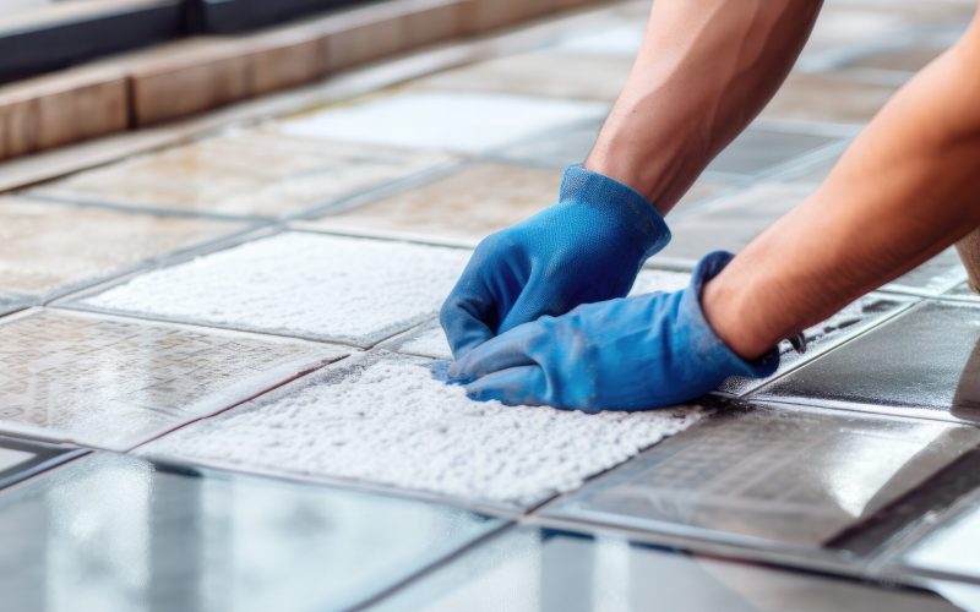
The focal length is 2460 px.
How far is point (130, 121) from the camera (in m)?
2.672
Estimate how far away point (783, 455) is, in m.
1.548
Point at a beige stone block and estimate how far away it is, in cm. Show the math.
Position in the image: (189, 80)
Opposite edges: (132, 97), (251, 59)
Span in pixels = sqrt((251 - 132)^2 + (97 - 59)^2) = 125 px
Real span ≈ 14.1 cm
Distance = focal length * real span / span in pixels = 2460 * 14.1 / 125 = 277.5 cm
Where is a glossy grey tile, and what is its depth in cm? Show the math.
Position in the image: (828, 337)
Opposite edges: (723, 391), (916, 298)
Span in pixels = sqrt((916 - 723)^2 + (391 - 298)^2) = 214 px
Real span ≈ 15.9 cm
Distance = focal length * real span / span in pixels = 2460 * 15.9 / 214 = 182.8 cm
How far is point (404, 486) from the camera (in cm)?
149.5
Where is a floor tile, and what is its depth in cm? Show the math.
Position in the image: (420, 436)
Opposite edges: (151, 446), (695, 421)
Span in pixels = sqrt((695 - 151)^2 + (446 - 421)^2) = 545 px
Real span ≈ 34.8 cm
Distance = focal length * real span / span in pixels = 2460 * 34.8 / 545 = 157.1 cm
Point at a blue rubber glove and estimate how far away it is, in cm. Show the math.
Position in the image: (611, 354)
Opposite edges: (447, 378), (778, 351)
Span in pixels = sqrt((778 - 447)^2 + (378 - 351)^2) = 332 px
Real span ≈ 21.9 cm
Distance = focal length * real span / span in pixels = 2460 * 21.9 / 332 = 162.3 cm
